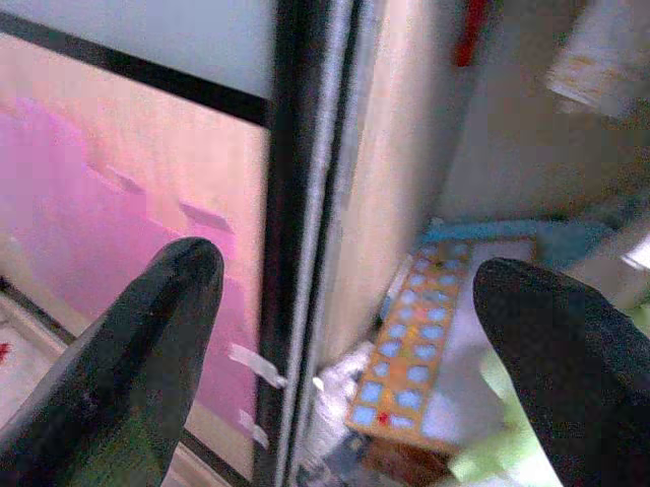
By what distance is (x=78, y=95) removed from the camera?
0.42 meters

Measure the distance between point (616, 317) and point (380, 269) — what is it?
22.66 inches

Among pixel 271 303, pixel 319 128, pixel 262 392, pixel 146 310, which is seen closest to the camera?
pixel 146 310

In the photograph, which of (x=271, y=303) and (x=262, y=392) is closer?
(x=271, y=303)

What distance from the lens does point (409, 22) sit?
387mm

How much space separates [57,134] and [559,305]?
56.5cm

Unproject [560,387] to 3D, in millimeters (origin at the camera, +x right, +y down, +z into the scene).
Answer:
(40, 25, 70)

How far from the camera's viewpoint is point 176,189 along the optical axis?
40.0 cm

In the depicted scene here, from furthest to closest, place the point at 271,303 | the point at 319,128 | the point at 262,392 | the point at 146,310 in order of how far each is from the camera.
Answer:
the point at 262,392, the point at 271,303, the point at 319,128, the point at 146,310

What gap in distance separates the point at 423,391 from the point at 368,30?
0.45m

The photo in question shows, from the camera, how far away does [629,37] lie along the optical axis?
38.9 cm

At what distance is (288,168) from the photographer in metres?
0.32

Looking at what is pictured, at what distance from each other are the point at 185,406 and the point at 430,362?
54.6cm

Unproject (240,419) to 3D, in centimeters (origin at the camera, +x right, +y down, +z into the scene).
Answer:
(-12.3, 24.6, 57.6)

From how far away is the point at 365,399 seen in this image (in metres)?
0.58

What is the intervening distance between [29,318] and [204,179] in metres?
0.86

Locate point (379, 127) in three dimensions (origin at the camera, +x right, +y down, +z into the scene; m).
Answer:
(0.053, -0.121, 0.427)

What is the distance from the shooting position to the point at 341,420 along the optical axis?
0.57 meters

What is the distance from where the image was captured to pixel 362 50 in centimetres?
28.1

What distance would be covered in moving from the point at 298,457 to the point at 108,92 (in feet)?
1.70

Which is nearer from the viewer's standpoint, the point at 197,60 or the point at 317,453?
the point at 197,60

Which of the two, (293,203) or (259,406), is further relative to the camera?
(259,406)

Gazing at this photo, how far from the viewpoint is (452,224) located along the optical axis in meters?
0.80
